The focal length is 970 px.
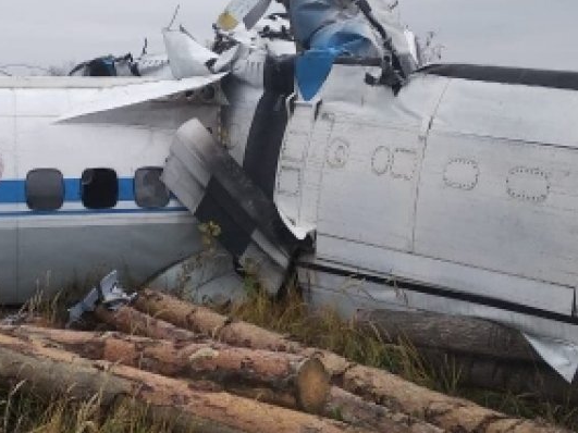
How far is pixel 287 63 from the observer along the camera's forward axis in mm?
8681

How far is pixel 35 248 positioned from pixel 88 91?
1.75 meters

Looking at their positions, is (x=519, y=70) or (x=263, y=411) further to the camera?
(x=519, y=70)

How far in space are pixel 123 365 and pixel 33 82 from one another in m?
4.79

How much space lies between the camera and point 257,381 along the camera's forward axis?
5469mm

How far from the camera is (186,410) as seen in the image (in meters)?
5.30

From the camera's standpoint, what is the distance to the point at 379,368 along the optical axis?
23.3 ft

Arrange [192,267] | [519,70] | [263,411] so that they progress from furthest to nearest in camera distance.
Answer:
1. [192,267]
2. [519,70]
3. [263,411]

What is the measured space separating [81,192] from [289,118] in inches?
79.7

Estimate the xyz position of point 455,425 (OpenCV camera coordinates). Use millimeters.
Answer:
(981, 1239, 5957)

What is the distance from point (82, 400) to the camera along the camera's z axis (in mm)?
5532

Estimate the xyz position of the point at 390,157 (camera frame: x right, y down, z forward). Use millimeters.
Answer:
(791, -471, 7706)

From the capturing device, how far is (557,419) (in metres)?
6.93

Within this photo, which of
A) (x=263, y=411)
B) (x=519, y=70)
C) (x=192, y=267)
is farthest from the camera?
(x=192, y=267)

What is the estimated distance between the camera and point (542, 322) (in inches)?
271

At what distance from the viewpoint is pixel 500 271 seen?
7.08 m

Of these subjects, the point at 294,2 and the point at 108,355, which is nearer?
the point at 108,355

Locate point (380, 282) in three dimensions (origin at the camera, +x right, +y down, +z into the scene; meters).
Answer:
(0.71, 0.51, 7.72)

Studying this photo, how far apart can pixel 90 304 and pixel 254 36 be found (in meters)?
3.55

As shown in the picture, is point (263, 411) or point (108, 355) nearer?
point (263, 411)

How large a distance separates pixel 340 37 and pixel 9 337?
13.5 ft

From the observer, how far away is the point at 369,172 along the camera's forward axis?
781 centimetres

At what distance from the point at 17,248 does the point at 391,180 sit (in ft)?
11.3
